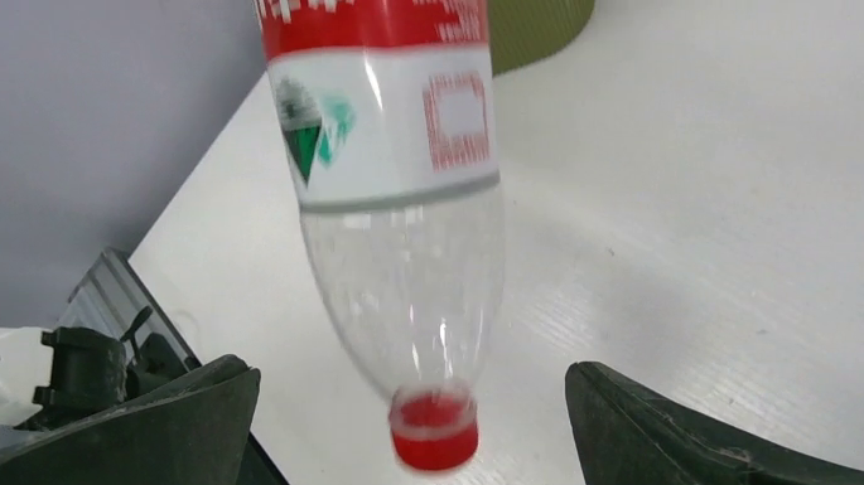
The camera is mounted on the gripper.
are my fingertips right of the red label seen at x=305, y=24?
yes
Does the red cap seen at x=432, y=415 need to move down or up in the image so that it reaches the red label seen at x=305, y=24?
up
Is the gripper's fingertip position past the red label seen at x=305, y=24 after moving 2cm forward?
no
